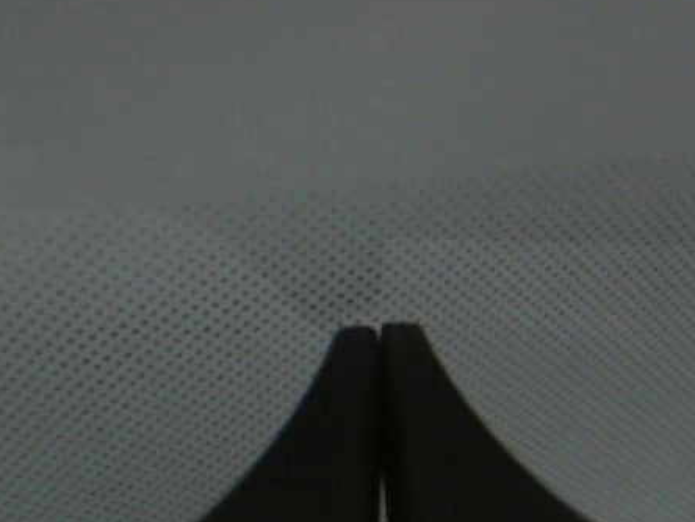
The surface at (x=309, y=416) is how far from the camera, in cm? 9
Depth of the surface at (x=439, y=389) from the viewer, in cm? 10
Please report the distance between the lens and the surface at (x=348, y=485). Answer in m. 0.08
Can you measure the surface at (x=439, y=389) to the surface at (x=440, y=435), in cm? 1
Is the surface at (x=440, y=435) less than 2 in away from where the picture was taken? No
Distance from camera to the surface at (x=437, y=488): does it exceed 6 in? No
